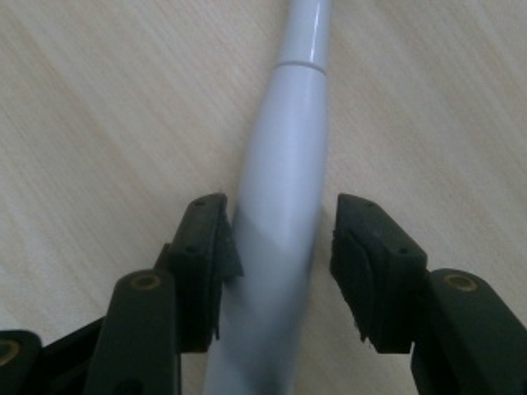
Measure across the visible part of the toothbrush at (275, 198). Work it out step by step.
Physical span ≈ 2.2 cm
Endpoints: (238, 192), (320, 206)
Span in pixels = √((320 - 238)² + (206 - 192)²) = 83 px
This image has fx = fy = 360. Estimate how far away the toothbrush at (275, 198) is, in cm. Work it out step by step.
Distance from the camera = focal length × physical span / span in pixels = 360 × 2.2 / 83 = 9.5 cm
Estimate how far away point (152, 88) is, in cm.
11.9
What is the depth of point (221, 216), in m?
0.088
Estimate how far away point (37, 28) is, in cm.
11.8
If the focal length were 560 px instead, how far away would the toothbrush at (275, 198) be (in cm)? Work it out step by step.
Distance from the camera = focal length × physical span / span in pixels = 560 × 2.2 / 83 = 14.8 cm
